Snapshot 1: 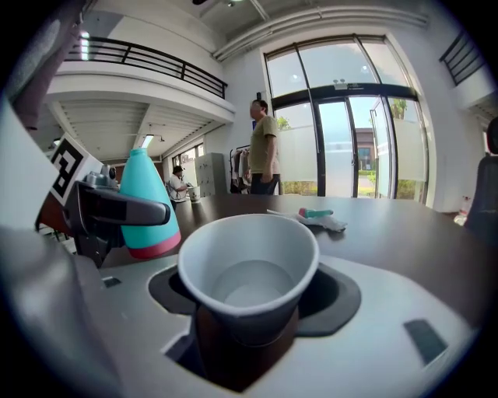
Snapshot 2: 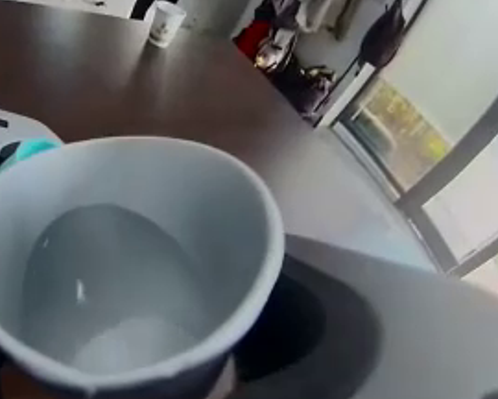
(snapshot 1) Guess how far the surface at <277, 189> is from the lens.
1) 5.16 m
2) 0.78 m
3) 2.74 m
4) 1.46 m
3
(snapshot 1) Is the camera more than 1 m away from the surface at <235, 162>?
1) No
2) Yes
2
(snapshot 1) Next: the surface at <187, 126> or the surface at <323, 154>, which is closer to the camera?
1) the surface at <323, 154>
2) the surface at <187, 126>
1
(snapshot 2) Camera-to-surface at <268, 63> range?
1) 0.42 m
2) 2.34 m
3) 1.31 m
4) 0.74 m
2
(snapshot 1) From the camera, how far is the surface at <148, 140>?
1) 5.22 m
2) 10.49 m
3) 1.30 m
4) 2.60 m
4
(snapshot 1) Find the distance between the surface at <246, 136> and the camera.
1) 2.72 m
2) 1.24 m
1
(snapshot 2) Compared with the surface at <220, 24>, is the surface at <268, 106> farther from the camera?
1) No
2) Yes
1
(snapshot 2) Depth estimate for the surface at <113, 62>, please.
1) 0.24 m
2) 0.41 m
2
